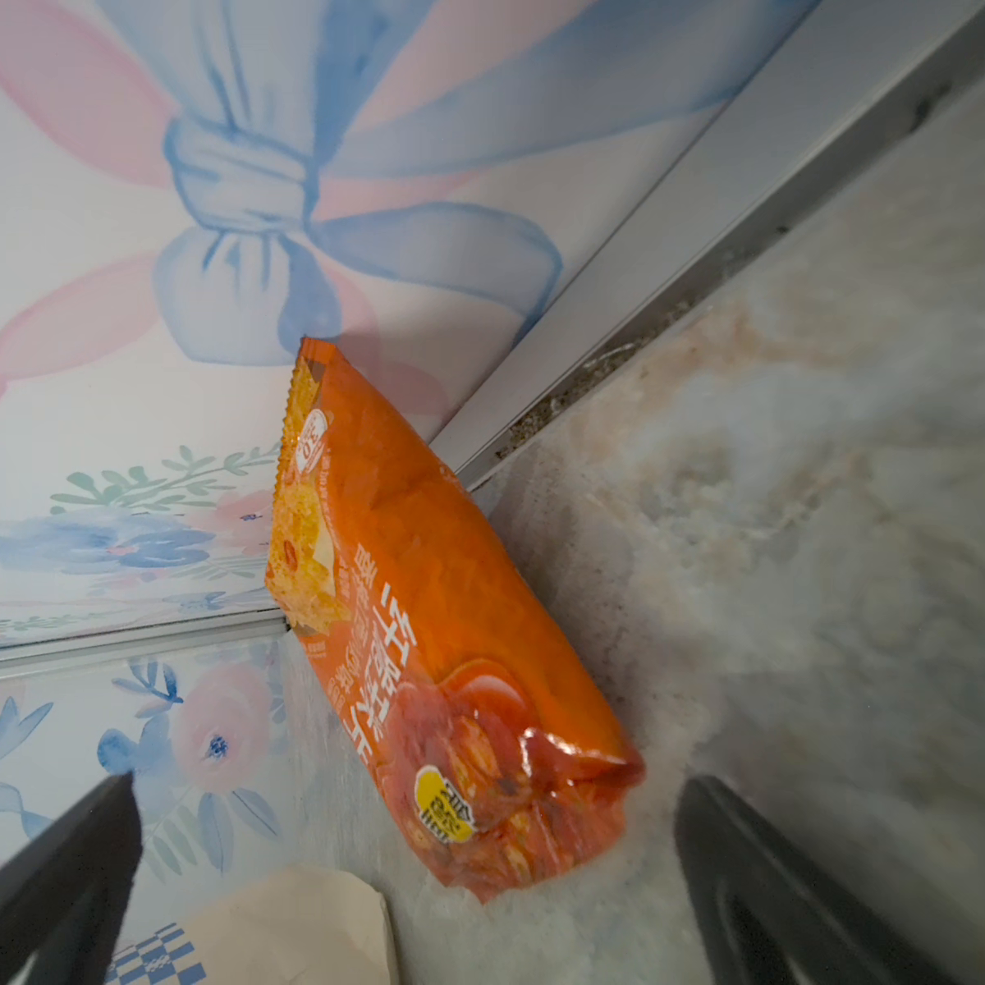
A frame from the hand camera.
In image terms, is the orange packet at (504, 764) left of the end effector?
No.
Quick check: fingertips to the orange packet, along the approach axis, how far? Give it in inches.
0.6 inches from the fingertips.
